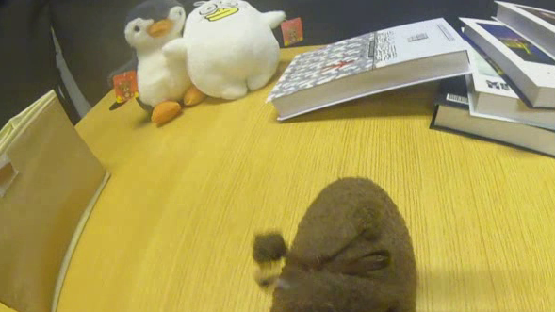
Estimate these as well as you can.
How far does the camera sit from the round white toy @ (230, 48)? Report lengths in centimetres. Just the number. 42.3
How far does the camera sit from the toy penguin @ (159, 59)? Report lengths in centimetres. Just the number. 44.1
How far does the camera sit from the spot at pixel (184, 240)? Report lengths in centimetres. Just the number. 28.5
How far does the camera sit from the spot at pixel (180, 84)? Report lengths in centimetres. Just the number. 47.6
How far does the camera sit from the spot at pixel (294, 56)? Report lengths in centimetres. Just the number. 54.4
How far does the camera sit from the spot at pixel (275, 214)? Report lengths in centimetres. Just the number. 27.3
